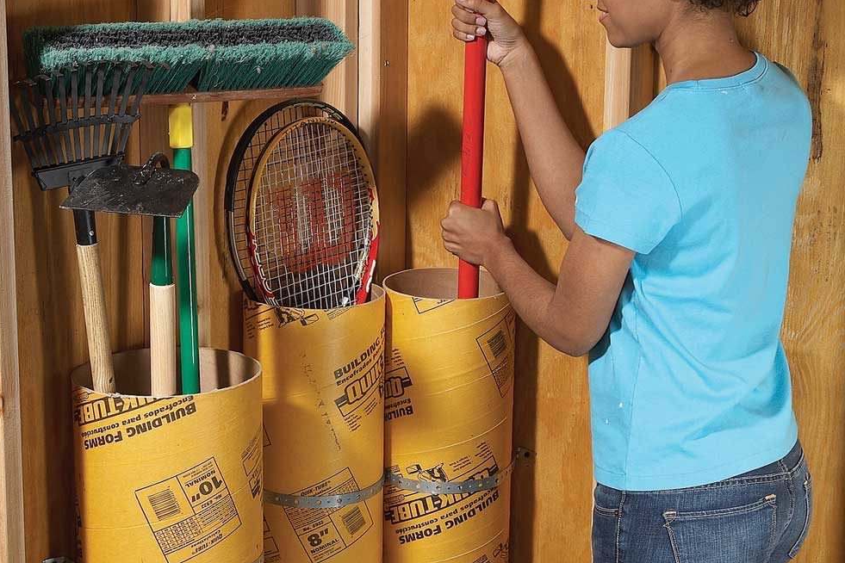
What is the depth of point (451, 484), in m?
1.715
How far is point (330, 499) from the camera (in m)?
1.596
